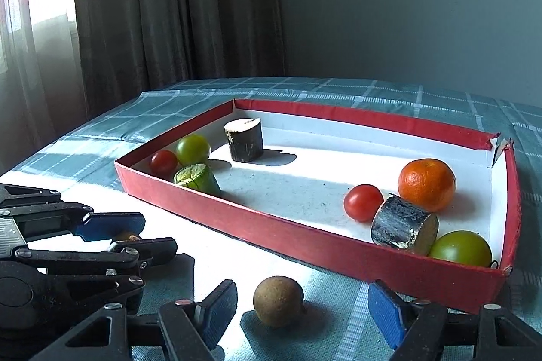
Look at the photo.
Operator: Someone behind the camera is looking at the round brown fruit at (279, 295). Which way should they turn their head to see the tomato at (365, 199), left or right?
Robot: Right
Operator: If a detector's box for the round brown fruit at (279, 295) landed squarely on the orange at (427, 183), is the box displaced to the right or left of where it belongs?
Robot: Right
Operator: In top-left-origin pixel coordinates, is the y of the round brown fruit at (279, 295) minus the y of the orange at (427, 183) negative or positive?
Robot: Positive
